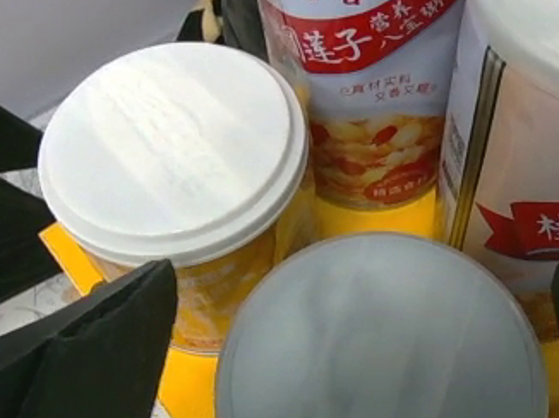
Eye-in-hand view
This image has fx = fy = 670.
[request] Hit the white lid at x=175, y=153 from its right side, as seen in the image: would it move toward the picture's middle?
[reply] no
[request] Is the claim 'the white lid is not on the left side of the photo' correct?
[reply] no
